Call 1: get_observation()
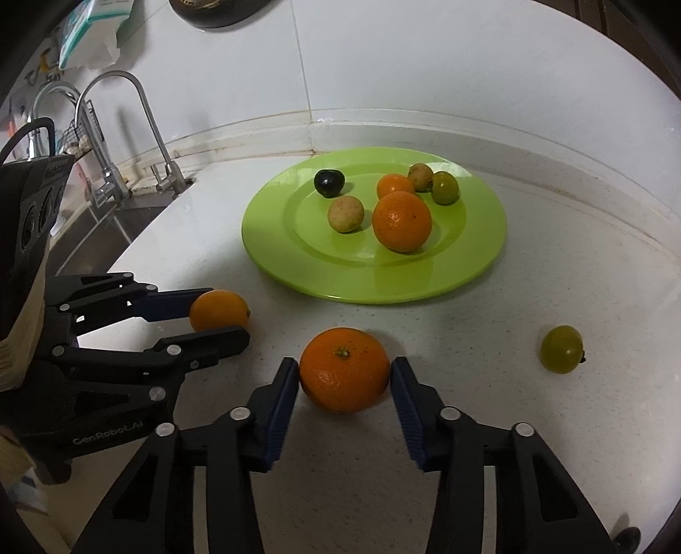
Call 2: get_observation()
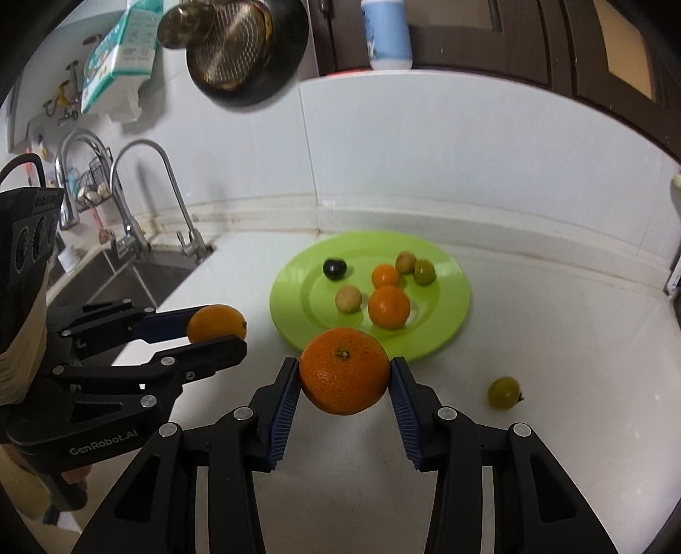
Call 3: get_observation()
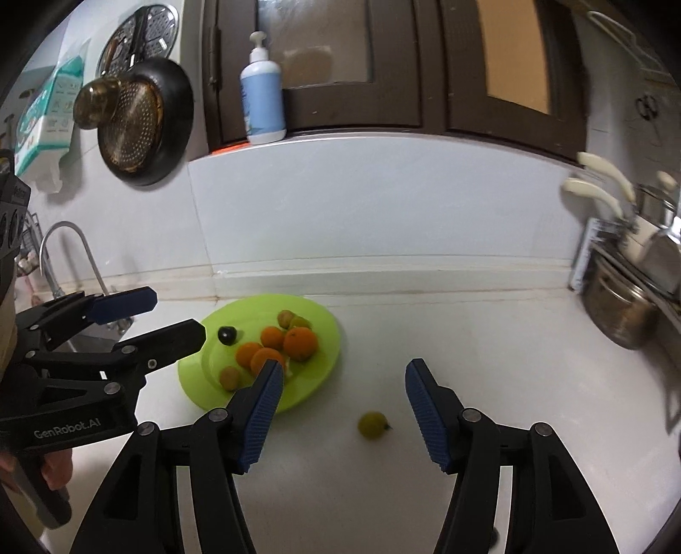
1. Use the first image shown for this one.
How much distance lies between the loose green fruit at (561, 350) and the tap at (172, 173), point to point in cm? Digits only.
49.9
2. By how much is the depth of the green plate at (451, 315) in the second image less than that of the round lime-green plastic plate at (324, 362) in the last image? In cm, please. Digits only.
5.5
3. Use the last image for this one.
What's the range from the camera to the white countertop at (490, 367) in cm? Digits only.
28.5
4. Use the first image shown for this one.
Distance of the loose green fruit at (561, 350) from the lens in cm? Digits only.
10.2
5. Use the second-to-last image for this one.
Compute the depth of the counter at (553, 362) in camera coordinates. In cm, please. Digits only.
19.1
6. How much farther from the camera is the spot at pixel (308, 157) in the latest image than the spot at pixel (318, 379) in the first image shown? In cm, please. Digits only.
22.2
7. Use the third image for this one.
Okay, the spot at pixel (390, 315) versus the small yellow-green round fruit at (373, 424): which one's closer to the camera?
small yellow-green round fruit at (373, 424)
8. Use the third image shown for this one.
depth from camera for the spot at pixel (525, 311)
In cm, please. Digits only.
36.7
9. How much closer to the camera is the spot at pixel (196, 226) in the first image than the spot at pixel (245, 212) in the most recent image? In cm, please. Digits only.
12.2
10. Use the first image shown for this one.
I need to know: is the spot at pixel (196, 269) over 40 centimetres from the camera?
no
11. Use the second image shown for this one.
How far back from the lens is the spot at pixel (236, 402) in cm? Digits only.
20.8
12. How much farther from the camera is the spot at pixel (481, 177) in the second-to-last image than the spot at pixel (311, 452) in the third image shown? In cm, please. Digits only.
7.6
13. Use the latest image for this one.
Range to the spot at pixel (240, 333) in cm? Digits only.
35.3
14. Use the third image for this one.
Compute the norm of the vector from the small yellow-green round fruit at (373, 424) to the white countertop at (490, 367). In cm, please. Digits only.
17.3
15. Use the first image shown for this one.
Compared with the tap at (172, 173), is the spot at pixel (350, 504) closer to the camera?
yes
